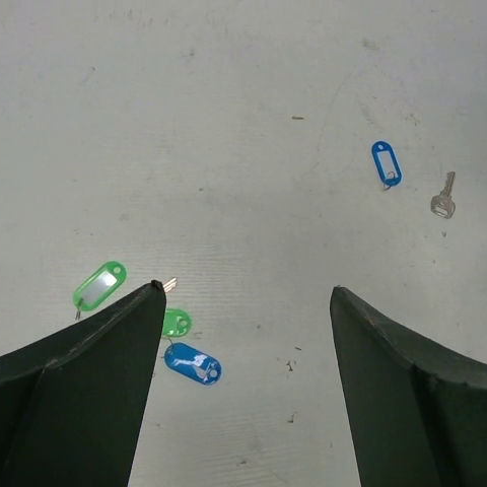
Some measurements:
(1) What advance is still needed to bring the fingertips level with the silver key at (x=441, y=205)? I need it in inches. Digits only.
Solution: 8.2
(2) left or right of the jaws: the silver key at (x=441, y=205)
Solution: right
